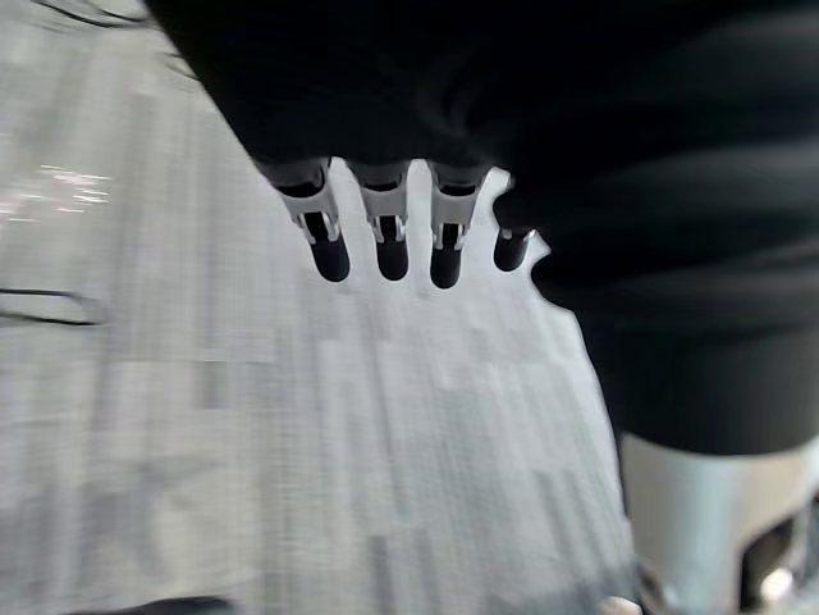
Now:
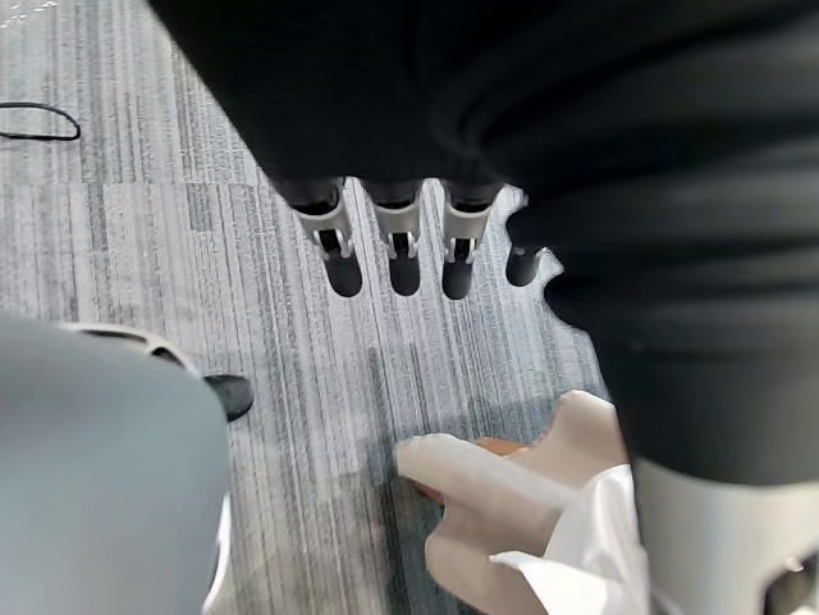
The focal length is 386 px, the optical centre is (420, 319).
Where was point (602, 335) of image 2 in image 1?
on the gripper
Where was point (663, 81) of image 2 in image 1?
on the gripper
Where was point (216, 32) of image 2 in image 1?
on the gripper
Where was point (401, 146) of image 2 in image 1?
on the gripper
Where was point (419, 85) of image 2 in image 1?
on the gripper
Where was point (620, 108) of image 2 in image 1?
on the gripper
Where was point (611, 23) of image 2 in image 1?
on the gripper
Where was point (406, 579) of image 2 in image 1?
out of view
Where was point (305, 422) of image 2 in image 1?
out of view
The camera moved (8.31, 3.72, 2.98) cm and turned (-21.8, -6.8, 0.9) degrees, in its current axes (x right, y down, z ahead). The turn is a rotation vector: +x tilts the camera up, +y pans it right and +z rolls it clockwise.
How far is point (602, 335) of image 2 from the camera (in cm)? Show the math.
Same point in image 1: it moves with the camera, so can't triangulate
Estimated depth ~ 6.3 cm
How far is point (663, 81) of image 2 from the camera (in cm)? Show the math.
Same point in image 1: it moves with the camera, so can't triangulate
Estimated depth ~ 4.4 cm
